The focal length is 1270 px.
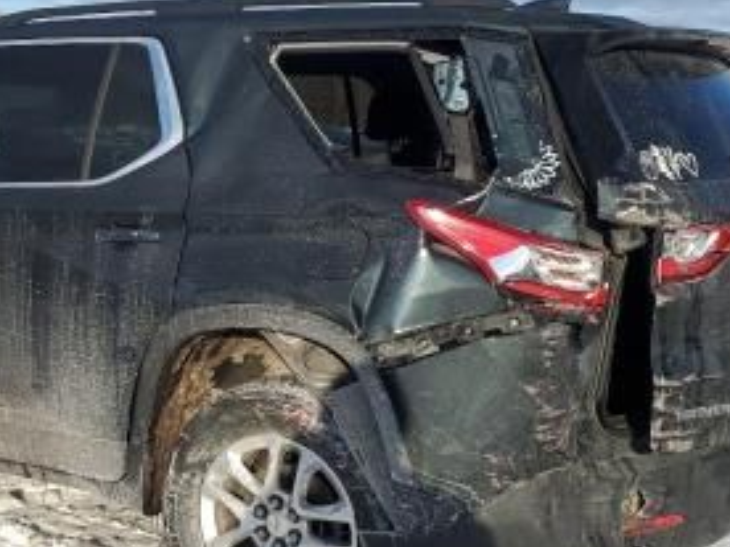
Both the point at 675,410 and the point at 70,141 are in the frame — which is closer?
the point at 675,410

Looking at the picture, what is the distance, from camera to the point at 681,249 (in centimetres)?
346

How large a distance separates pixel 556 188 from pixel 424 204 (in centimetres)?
34

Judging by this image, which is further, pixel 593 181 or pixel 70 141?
pixel 70 141

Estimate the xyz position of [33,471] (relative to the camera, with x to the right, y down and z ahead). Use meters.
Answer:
(-1.12, 0.67, 4.17)

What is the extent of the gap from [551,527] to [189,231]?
1.35 meters

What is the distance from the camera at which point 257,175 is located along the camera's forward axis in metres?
3.73

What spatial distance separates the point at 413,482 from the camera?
3414 millimetres

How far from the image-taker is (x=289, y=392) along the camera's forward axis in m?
3.62

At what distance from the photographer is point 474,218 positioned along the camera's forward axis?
11.2ft

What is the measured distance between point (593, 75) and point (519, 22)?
25 centimetres

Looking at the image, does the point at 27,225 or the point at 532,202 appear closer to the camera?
the point at 532,202

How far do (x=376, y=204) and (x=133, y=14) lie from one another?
49.7 inches

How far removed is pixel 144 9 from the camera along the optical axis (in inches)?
166

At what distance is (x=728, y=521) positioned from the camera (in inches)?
151

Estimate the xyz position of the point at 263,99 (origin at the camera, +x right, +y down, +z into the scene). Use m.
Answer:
(-0.31, -0.52, 3.83)

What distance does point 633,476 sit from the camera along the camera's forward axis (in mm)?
3526

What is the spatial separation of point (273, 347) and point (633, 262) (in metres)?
1.03

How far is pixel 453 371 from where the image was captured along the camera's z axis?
11.2ft

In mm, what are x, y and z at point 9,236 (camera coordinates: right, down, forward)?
(-1178, -128, 4116)

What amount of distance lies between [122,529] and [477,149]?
6.98ft
